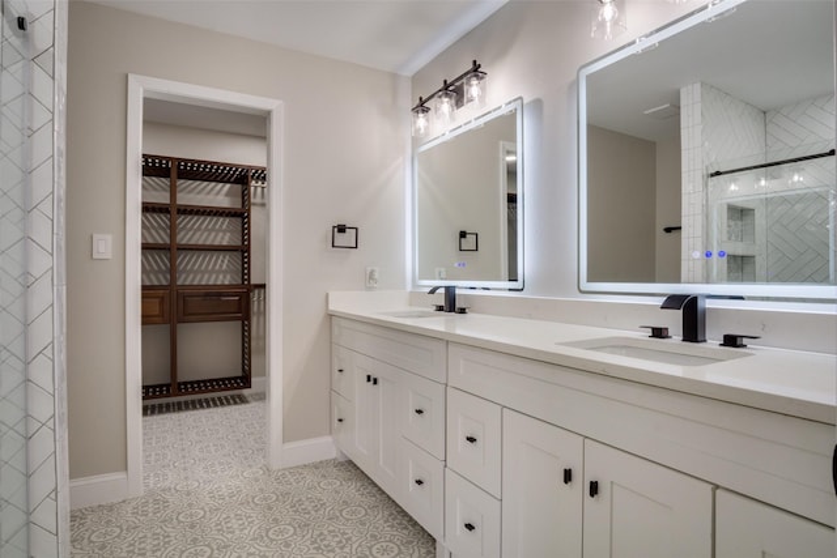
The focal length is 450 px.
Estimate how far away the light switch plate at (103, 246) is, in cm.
215.2
